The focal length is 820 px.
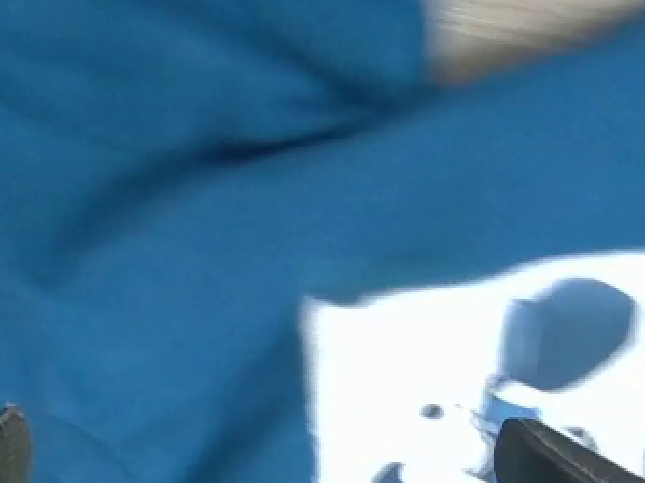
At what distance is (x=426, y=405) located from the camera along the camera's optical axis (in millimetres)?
390

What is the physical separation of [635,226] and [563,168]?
59mm

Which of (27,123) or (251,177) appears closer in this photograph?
(27,123)

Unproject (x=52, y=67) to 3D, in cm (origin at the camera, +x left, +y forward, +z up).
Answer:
(9.6, 29.3, 6.2)

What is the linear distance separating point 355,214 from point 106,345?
0.12 metres

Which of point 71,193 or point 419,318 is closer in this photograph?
point 71,193

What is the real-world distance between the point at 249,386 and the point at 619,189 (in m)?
0.21

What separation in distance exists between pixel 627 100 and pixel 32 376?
11.86 inches

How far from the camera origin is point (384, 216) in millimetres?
360

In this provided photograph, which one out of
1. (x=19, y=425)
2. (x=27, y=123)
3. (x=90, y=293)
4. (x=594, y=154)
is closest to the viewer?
(x=19, y=425)

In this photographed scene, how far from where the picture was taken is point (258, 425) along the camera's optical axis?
35.9 centimetres

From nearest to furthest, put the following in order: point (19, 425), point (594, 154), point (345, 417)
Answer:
point (19, 425)
point (345, 417)
point (594, 154)

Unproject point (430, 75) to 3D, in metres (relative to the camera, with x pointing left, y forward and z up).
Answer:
(-0.046, 0.360, 0.070)

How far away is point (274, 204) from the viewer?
1.109 ft

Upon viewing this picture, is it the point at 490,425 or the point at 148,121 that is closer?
the point at 148,121

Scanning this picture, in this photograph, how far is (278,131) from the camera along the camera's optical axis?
0.34 m

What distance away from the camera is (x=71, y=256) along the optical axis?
1.008 ft

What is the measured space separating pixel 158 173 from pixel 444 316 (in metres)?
0.15

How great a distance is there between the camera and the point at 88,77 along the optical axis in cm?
29.8

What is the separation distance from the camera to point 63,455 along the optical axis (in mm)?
324

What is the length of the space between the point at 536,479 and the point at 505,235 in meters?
0.27

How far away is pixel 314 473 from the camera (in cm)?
36.8

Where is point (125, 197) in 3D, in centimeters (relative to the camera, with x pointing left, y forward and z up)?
(7.6, 31.3, 1.6)
